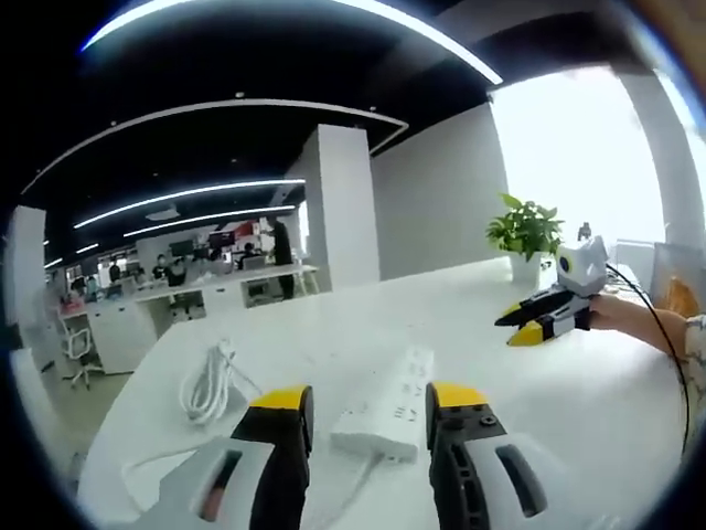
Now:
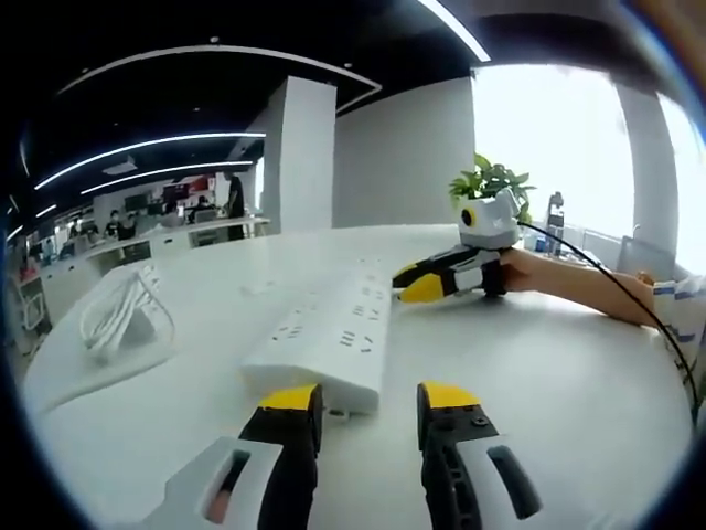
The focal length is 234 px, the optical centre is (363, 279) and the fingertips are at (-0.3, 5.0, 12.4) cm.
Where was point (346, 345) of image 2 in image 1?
[399, 417]
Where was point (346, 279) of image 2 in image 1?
[399, 356]
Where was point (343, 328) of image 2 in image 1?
[397, 404]
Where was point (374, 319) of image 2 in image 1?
[418, 395]
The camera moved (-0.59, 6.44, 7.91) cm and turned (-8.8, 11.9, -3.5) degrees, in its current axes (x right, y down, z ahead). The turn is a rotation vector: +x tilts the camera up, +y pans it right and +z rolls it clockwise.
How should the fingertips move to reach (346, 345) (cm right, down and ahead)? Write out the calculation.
In image 1: (399, 417)
Lens distortion: too large to triangulate
Depth ≈ 15.1 cm
Right of the camera = (x - centre x) * depth / focal length = (346 - 363) * 15.1 / 234 = -1.1 cm
Down from the camera = (y - centre y) * depth / focal length = (345 - 279) * 15.1 / 234 = 4.3 cm
From the fingertips = (right, down, depth) - fingertips = (-1.1, 4.3, 15.1) - (-0.3, 5.0, 12.4) = (-0.8, -0.7, 2.7) cm
Between the fingers? no
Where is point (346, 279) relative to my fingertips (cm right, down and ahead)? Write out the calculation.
In image 1: (399, 356)
Lens distortion: too large to triangulate
Depth ≈ 27.1 cm
Right of the camera = (x - centre x) * depth / focal length = (346 - 363) * 27.1 / 234 = -2.0 cm
Down from the camera = (y - centre y) * depth / focal length = (279 - 279) * 27.1 / 234 = 0.0 cm
From the fingertips = (right, down, depth) - fingertips = (-2.0, 0.0, 27.1) - (-0.3, 5.0, 12.4) = (-1.7, -5.0, 14.7) cm
Between the fingers? no
